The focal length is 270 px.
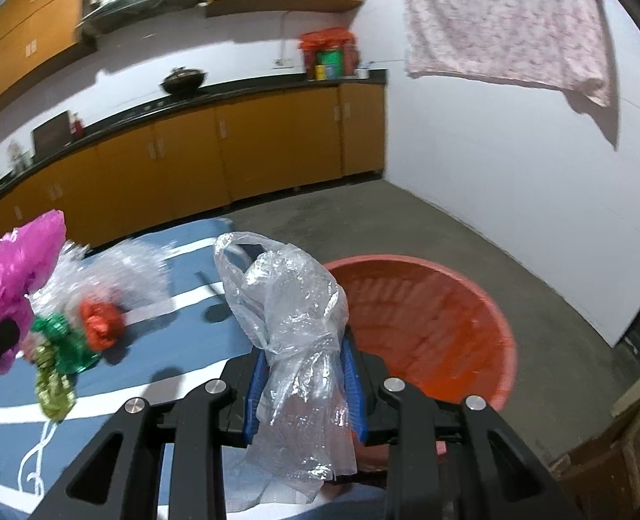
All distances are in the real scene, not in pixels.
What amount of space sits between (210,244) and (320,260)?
32.36 inches

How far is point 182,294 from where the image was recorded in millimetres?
324

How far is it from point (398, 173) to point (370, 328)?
1664 mm

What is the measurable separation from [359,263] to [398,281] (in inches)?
2.58

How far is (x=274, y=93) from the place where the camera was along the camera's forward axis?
1.38 m

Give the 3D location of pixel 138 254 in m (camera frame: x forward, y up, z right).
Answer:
(0.322, 0.008, -0.252)

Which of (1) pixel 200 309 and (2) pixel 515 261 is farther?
(2) pixel 515 261

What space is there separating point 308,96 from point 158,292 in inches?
61.73

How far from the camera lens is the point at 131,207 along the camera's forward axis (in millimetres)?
1360

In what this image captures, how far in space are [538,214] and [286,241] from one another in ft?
4.05

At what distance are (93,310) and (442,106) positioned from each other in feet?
5.44

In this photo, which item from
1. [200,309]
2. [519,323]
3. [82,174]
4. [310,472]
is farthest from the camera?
[82,174]

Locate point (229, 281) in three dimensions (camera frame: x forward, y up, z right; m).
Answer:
(0.099, -0.008, -0.034)

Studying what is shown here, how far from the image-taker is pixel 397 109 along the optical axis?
1.59m

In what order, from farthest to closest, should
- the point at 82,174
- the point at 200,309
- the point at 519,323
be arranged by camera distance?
the point at 82,174, the point at 519,323, the point at 200,309

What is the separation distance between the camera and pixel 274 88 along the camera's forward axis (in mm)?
1359

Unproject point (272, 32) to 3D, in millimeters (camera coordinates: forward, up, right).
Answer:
(1542, 1751, -331)

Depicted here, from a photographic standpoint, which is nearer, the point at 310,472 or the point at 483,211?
the point at 310,472

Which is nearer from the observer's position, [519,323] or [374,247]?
[519,323]

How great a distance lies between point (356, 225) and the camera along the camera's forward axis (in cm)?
146.5

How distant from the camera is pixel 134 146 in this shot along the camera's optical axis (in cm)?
119.0

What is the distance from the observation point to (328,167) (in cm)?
178.6

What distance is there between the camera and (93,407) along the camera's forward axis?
17.9 cm
